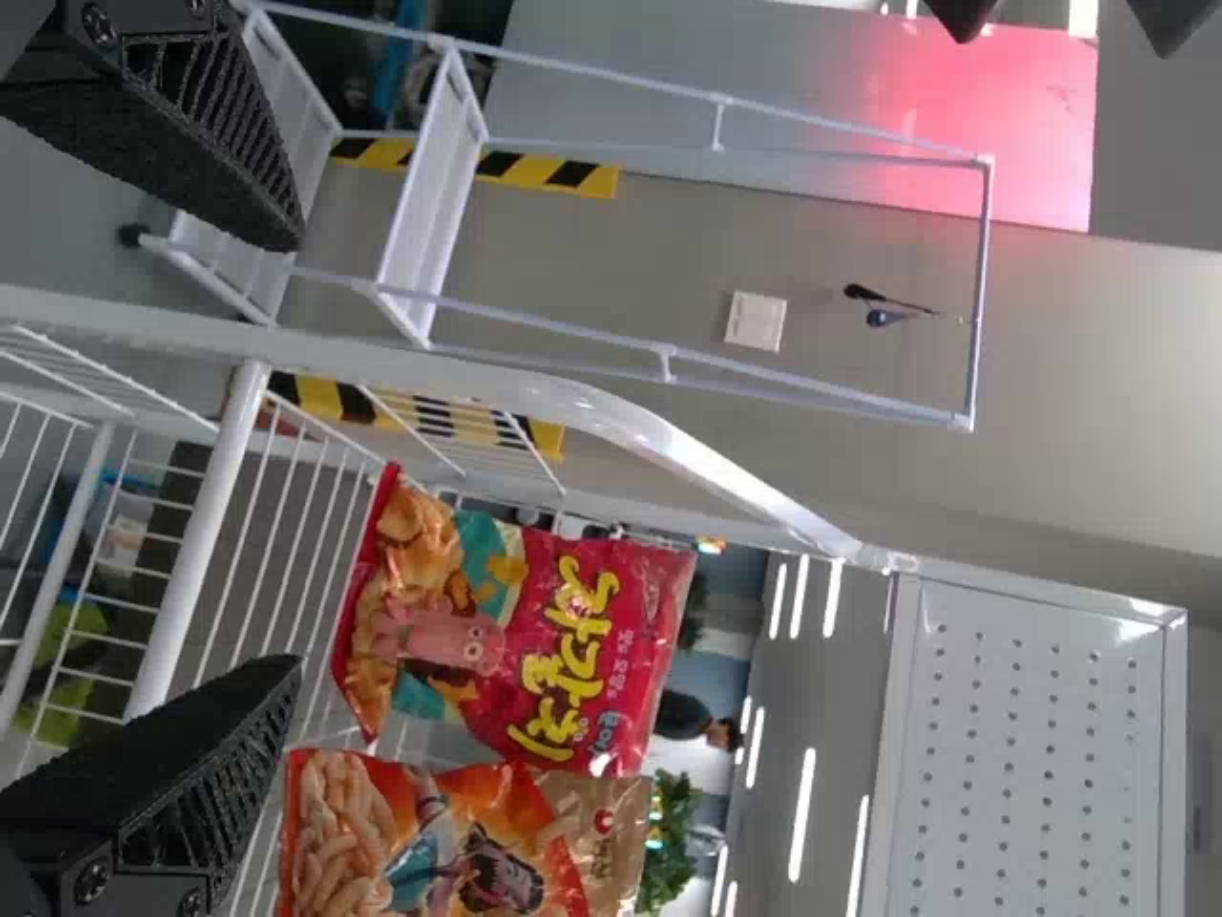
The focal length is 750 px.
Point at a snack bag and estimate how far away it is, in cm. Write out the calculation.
Location: (384, 835)
Opposite edges: (285, 832), (643, 855)
Size in pixels = √((643 - 285)² + (855 - 832)²) = 359 px
Physical size ≈ 20.4 cm
Distance from the camera = focal length × physical size / size in pixels = 750 × 20.4 / 359 = 42.6 cm
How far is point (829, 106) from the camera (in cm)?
181.0
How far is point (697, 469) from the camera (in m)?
0.352
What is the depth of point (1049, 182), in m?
1.687
